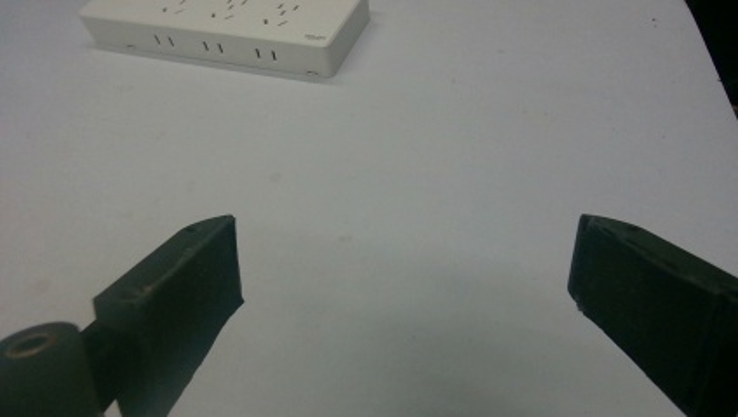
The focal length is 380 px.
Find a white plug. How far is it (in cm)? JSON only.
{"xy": [282, 35], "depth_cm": 26.2}
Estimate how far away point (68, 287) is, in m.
0.18
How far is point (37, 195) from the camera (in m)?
0.22
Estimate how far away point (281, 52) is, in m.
0.27
